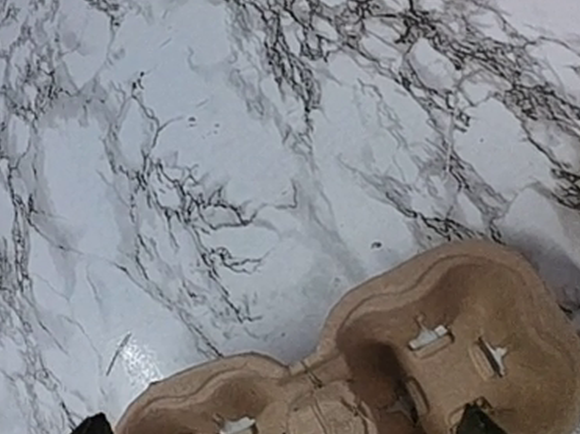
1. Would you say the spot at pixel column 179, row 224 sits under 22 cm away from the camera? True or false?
false
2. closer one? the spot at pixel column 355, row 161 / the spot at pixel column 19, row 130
the spot at pixel column 355, row 161
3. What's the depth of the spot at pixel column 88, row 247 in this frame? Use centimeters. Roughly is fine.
33 cm
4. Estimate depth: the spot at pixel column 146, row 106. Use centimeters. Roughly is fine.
35 cm
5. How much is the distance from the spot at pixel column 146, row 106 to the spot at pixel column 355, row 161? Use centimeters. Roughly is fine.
15 cm
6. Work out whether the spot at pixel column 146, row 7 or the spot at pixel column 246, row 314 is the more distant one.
the spot at pixel column 146, row 7
